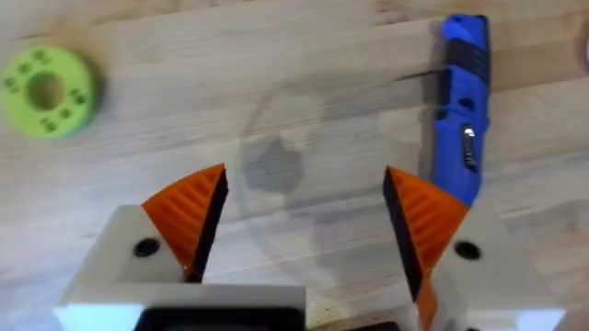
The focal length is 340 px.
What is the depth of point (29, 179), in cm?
35.7
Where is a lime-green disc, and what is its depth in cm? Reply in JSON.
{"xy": [48, 79], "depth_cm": 34.6}
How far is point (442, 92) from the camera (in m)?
0.353
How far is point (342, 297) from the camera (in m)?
0.391
